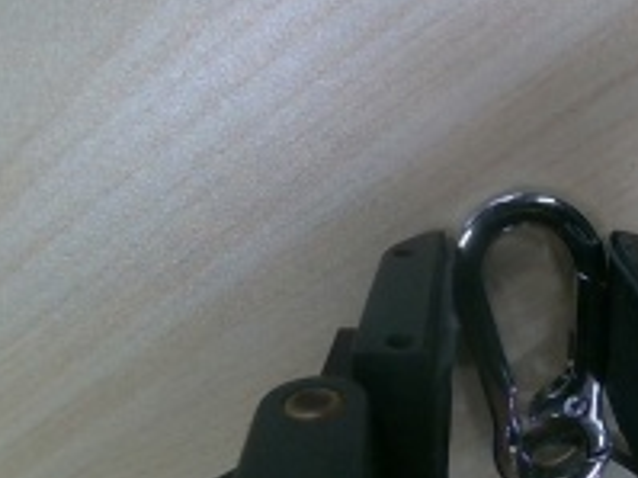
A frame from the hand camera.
farther from camera: the spot at pixel (636,335) or the spot at pixel (357,14)? Reply in plain English.
The spot at pixel (357,14) is the farther one.

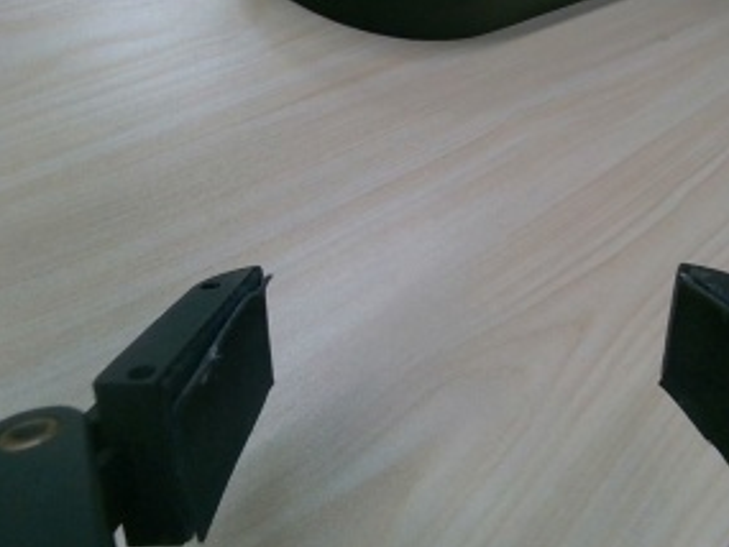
farther from camera: the spot at pixel (666,123) or the spot at pixel (461,159)? Reply in plain English.
The spot at pixel (666,123) is the farther one.

